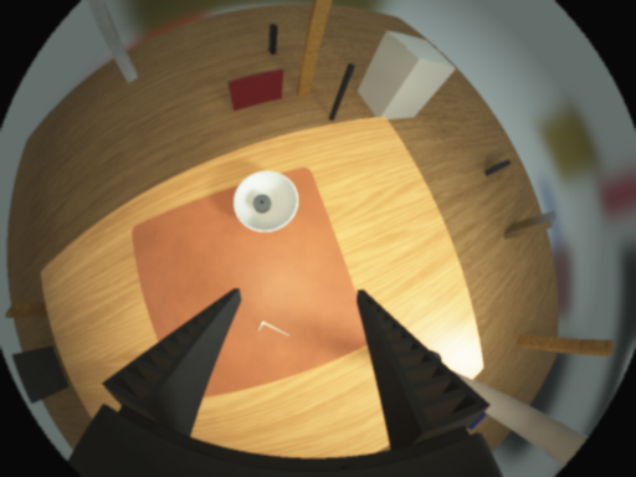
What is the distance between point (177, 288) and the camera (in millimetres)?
343

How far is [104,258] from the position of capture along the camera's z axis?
1.021 ft

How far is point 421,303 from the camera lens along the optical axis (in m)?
0.432

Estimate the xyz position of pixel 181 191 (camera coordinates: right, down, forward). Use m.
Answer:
(-0.295, -0.101, 0.379)

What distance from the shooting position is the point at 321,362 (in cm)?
36.9

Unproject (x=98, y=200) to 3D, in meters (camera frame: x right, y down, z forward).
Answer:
(-1.933, -0.334, 1.083)

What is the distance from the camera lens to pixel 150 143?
126.3 cm

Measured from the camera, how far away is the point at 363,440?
34.2 centimetres

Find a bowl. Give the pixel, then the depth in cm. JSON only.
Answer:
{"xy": [278, 200], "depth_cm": 40.9}

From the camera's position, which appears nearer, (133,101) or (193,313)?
(193,313)

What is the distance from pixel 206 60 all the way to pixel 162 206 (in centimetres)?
246.2

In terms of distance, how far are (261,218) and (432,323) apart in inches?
18.31

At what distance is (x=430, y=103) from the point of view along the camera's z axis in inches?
76.47

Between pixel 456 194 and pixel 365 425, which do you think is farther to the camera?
pixel 456 194

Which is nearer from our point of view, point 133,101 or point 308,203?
point 308,203

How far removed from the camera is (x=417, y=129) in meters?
1.774

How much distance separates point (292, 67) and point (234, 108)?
0.859 metres

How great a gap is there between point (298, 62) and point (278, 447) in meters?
2.767
